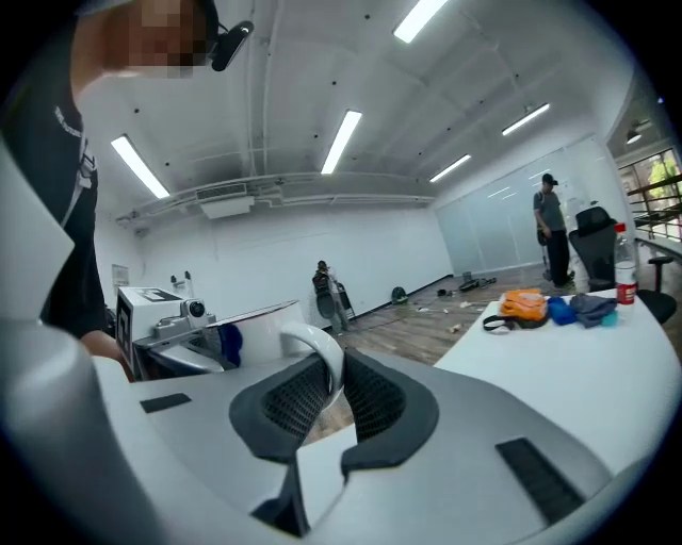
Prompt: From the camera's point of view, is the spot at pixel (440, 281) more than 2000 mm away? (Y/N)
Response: Y

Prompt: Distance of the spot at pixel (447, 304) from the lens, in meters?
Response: around 2.603 m

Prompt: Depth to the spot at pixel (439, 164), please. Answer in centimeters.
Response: around 410.1 cm

